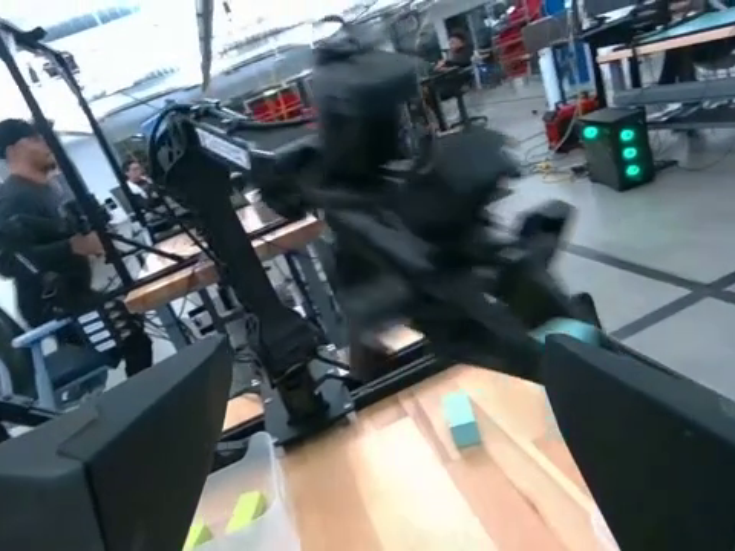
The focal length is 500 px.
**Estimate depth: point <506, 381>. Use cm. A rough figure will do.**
64cm

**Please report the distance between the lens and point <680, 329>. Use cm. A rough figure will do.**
190cm

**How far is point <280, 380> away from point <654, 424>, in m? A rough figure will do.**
0.62m

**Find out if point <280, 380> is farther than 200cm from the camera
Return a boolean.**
false

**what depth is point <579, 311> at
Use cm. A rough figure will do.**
29cm

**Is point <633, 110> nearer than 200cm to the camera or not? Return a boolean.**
false

